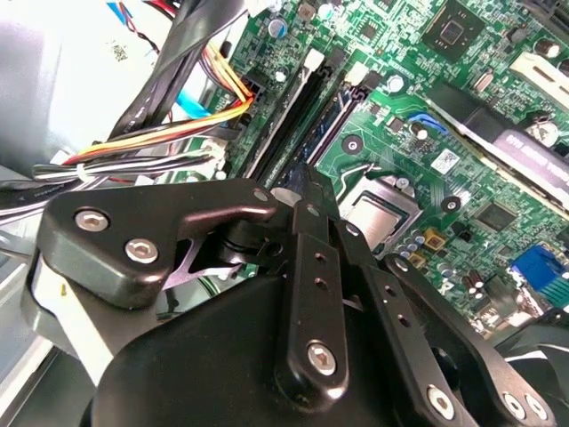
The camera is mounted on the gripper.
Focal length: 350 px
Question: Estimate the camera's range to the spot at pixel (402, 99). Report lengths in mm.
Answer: 185 millimeters

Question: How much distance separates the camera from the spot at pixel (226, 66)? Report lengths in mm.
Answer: 142 millimeters

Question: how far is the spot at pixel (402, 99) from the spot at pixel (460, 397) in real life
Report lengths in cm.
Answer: 14.4 centimeters

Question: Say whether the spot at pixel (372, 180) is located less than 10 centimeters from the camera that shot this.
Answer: nope

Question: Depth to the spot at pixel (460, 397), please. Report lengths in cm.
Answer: 9.0 centimeters

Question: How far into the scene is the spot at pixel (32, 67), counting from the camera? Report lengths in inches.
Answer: 8.0 inches

